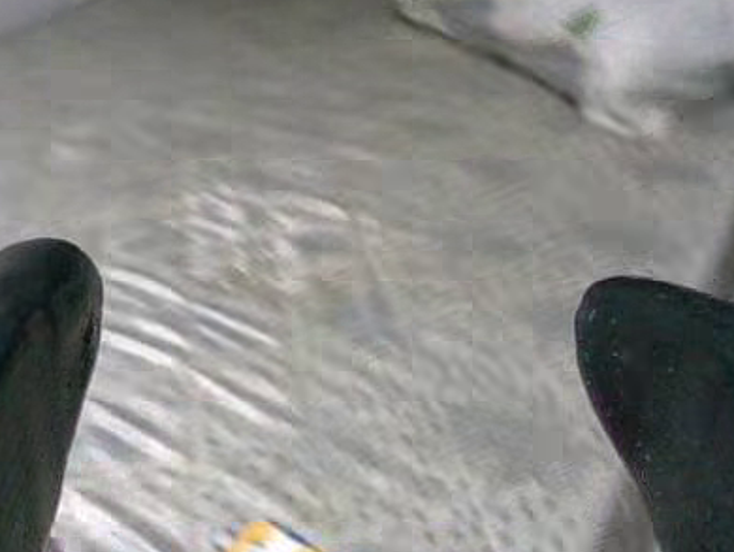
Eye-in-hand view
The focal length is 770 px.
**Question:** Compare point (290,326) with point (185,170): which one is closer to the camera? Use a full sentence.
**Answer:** In this photo, of point (290,326) and point (185,170), the one closer to the camera is point (290,326).

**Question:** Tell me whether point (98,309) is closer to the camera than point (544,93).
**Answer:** yes

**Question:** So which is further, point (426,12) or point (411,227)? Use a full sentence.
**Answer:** Comparing point (411,227) and point (426,12), the more distant object is point (426,12).

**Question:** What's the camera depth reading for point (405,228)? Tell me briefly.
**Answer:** Along the camera's viewing axis, point (405,228) is 79.3cm out.

